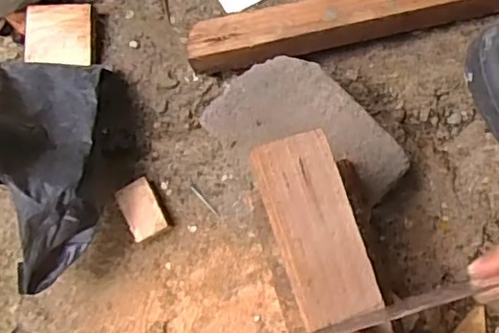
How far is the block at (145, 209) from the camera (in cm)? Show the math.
Edges: (129, 183), (154, 236)
True size ≈ 6.4 cm
Size in pixels = √((154 − 129)² + (236 − 183)²) = 59 px
Focal length ≈ 590 px
Distance = focal length × true size ÷ size in pixels = 590 × 6.4 ÷ 59 = 64.0 cm
